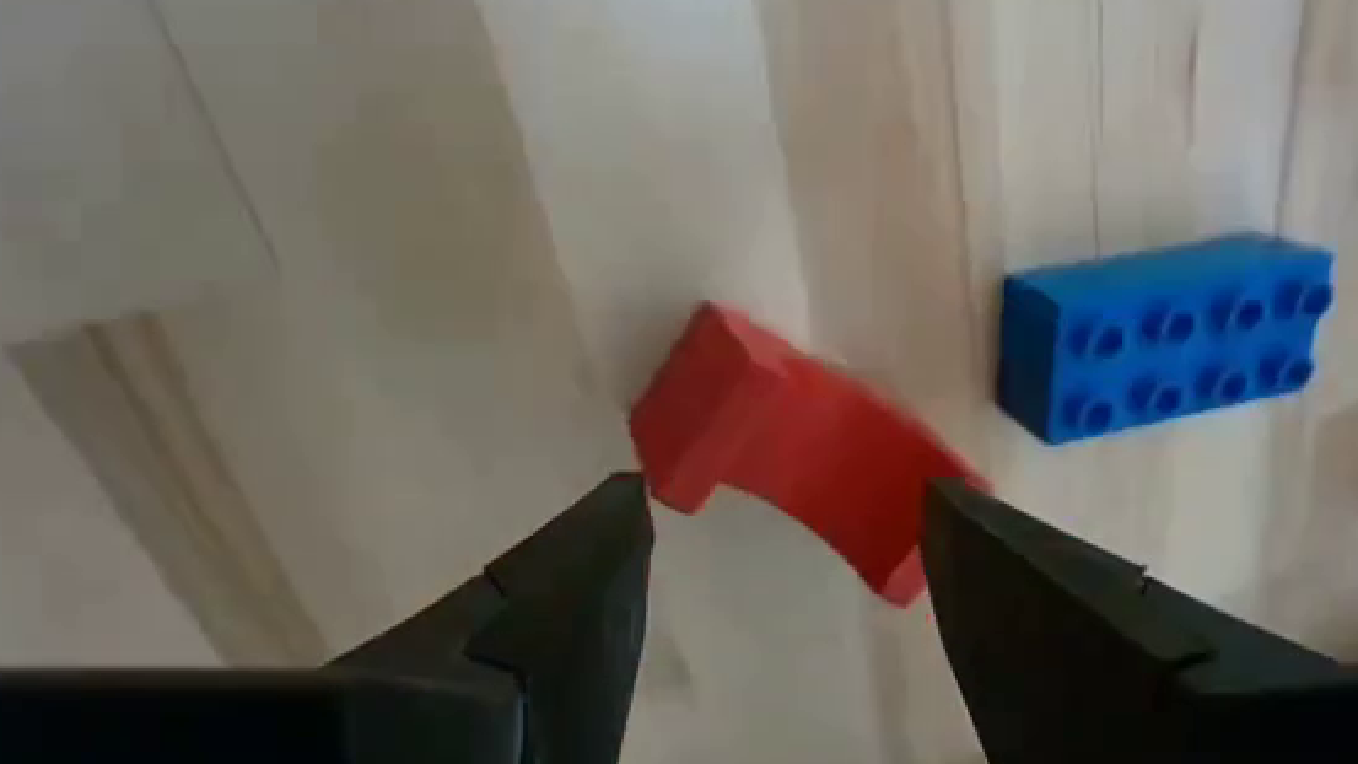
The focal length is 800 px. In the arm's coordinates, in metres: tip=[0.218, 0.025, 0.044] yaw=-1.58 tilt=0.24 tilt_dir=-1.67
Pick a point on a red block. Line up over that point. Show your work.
Red block: pixel (789, 458)
Going straight down, the gripper lands at: (745, 423)
Gap right in the image ~ 0.008 m
Gap up in the image ~ -0.009 m
Image right, in the arm's axes = (cos(yaw), sin(yaw)) = (cos(-1.58), sin(-1.58)) = (-0.009, -1.000)
Image up, in the arm's axes = (-sin(yaw), cos(yaw)) = (1.000, -0.009)
Move = gap right * image right + gap up * image up = 0.008 * (-0.009, -1.000) + (-0.009) * (1.000, -0.009) = (-0.009, -0.008) m
New position = tip + move = (0.218, 0.025) + (-0.009, -0.008) = (0.209, 0.017) m
Distance to move = sqrt((-0.009)**2 + (-0.008)**2) = 0.012 m
Lined up already (within 0.02 m)? 0.012 < 0.02, so yes
